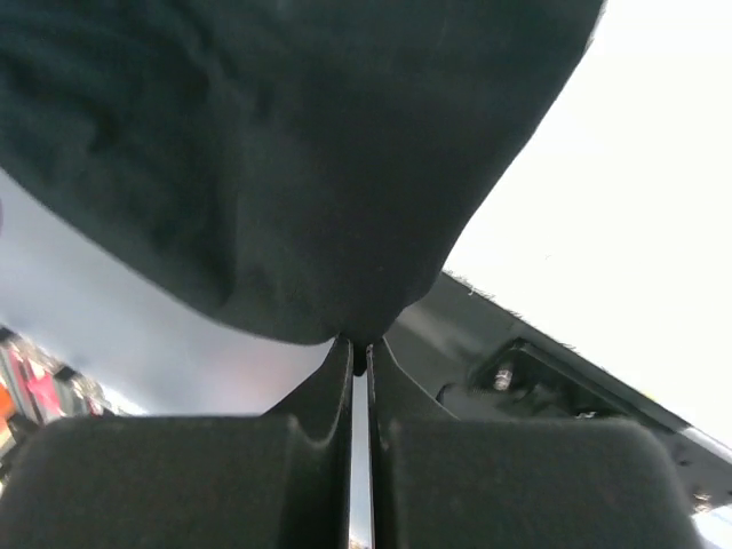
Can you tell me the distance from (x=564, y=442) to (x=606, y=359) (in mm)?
302

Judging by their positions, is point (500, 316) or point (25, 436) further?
point (25, 436)

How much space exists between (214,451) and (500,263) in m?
0.27

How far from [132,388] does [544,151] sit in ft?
1.98

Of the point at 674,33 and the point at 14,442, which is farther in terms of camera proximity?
the point at 14,442

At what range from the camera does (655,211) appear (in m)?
0.23

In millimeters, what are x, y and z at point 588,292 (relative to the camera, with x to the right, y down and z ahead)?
(134, 8, 270)

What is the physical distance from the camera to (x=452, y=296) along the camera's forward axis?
0.31 metres

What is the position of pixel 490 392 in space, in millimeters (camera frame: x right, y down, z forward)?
(97, 89, 353)

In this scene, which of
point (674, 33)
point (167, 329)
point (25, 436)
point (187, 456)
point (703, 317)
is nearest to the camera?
point (187, 456)

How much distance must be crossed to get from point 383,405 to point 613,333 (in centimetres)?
24.9

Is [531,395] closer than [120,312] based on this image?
Yes

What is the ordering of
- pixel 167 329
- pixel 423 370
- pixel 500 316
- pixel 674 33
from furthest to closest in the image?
1. pixel 167 329
2. pixel 423 370
3. pixel 500 316
4. pixel 674 33

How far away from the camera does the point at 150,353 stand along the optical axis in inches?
20.90

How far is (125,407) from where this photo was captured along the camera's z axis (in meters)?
0.67

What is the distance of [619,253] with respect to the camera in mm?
248

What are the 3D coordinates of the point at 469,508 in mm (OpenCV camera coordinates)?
(7, 15, 30)

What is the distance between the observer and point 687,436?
12.13 inches

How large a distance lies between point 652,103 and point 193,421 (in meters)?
0.24

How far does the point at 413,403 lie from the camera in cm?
8.6

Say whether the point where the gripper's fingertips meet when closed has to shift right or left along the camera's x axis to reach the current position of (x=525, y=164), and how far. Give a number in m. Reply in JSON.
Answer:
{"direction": "right", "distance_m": 0.086}

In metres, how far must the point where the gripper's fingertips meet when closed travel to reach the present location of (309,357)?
0.28

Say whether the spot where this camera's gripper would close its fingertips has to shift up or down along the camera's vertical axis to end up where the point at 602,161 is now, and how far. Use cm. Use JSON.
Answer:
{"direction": "up", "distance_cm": 7.8}

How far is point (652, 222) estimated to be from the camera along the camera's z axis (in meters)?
0.23

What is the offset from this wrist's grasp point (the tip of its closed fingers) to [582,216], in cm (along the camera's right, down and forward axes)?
(11.9, -5.3, 9.5)

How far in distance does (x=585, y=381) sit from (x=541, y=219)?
13.4 centimetres

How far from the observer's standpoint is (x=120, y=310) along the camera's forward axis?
494mm
